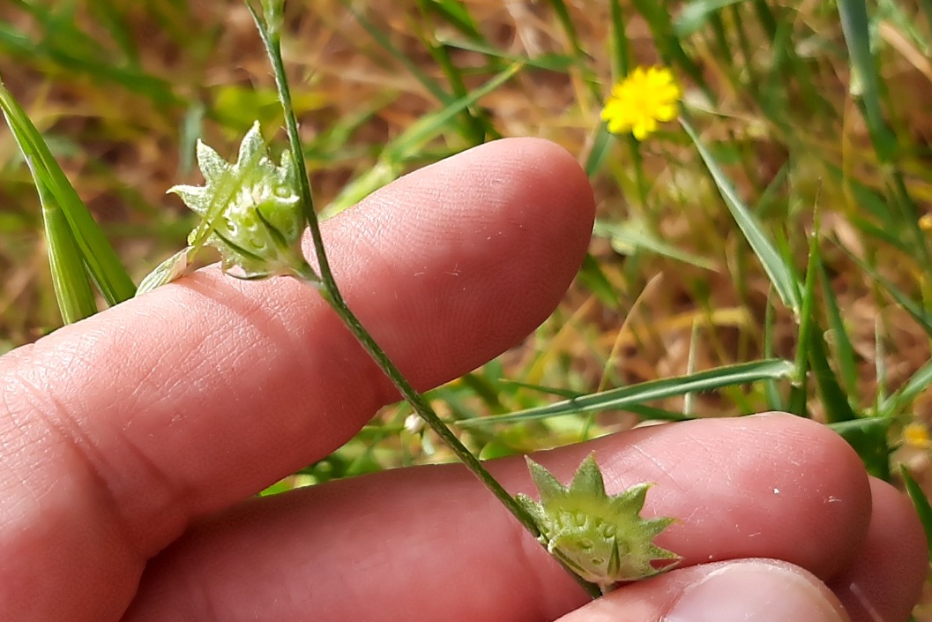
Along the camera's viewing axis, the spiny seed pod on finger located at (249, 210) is 11.6 cm out.
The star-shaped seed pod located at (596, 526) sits 12.7 cm from the camera.
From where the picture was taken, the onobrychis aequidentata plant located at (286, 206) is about 11.5 cm away.
